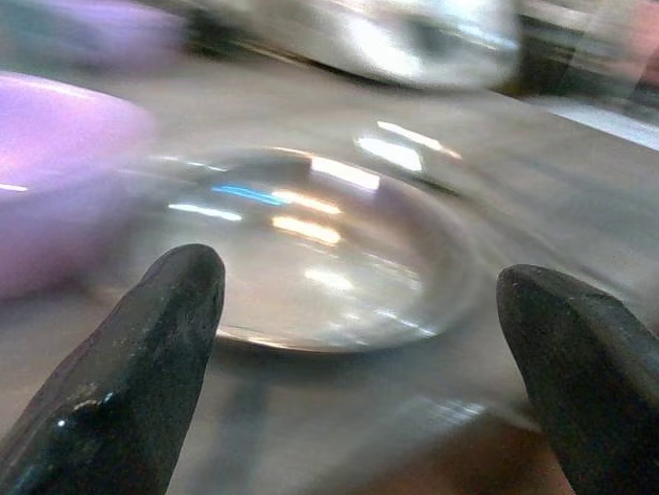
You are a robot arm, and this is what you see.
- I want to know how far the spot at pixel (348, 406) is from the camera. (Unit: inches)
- 5.8 inches
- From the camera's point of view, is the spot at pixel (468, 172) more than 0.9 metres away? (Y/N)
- N
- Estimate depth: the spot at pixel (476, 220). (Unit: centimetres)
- 27.4 centimetres
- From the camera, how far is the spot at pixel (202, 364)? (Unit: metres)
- 0.089 metres
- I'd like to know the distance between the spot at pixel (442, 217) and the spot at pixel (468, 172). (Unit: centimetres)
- 12.2 centimetres
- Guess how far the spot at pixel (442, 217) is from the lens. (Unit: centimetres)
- 24.5 centimetres
